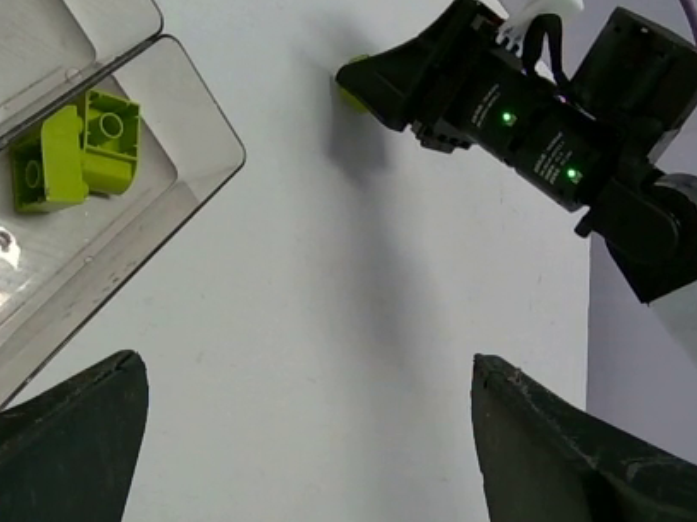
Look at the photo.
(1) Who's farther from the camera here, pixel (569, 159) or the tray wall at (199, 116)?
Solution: That's pixel (569, 159).
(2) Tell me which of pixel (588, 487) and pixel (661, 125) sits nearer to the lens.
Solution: Pixel (588, 487) sits closer.
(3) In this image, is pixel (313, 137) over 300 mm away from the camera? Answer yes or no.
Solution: yes
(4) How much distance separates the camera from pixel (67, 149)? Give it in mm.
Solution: Maybe 317 mm.
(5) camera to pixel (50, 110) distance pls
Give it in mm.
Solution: 284 mm.
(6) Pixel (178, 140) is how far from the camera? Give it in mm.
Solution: Its depth is about 389 mm.
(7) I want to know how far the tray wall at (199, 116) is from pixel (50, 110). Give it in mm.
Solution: 96 mm or so.
